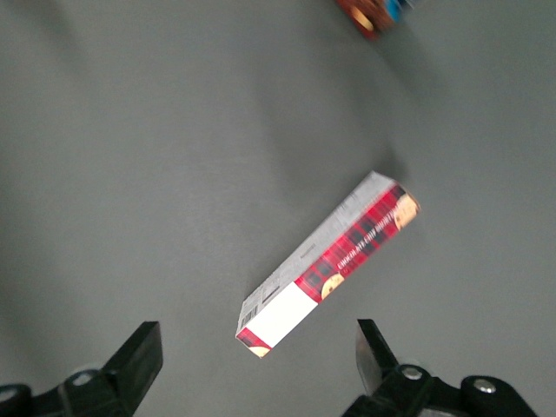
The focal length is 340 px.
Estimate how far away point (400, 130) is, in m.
0.40
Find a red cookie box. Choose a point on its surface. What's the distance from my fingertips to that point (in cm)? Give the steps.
Where the fingertips would meet: pixel (255, 320), depth: about 16.3 cm
Red cookie box: pixel (329, 262), depth: about 33.5 cm
Ahead = object depth - fingertip depth = 33.5 - 16.3 = 17.2 cm
Right of the fingertips: about 6.1 cm
Down from the fingertips: about -0.3 cm
Distance = sqrt(ahead^2 + right^2 + down^2) = sqrt(17.2^2 + 6.1^2 + (-0.3)^2) = 18.3 cm
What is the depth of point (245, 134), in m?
0.40
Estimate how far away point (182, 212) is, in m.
0.42
